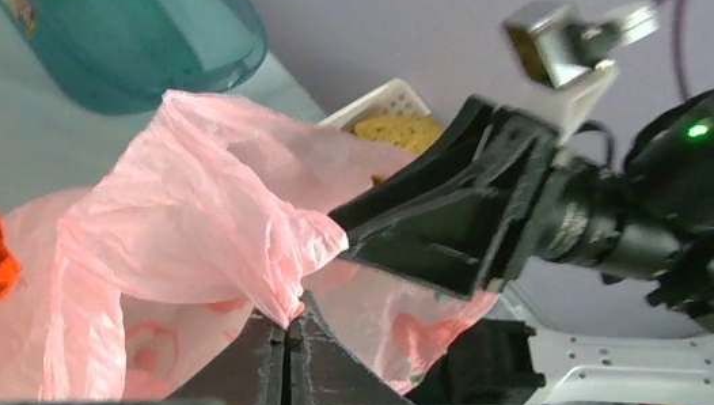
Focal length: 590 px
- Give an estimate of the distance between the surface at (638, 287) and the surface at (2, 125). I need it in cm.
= 78.2
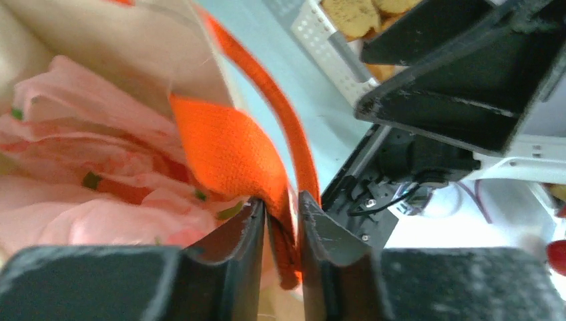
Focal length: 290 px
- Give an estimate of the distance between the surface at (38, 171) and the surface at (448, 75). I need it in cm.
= 29.6
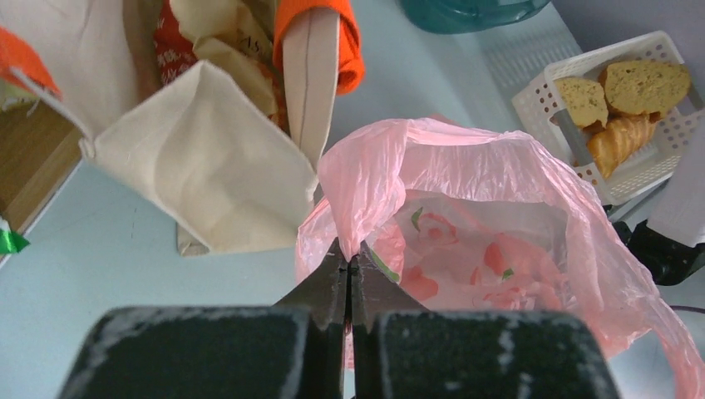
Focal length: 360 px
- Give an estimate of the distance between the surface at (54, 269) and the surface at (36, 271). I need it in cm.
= 1.4
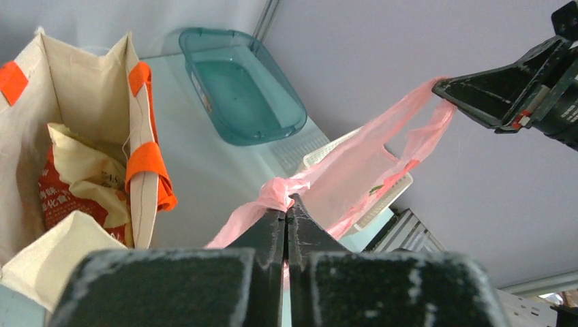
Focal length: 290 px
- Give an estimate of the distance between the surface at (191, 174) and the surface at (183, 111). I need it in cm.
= 17.7
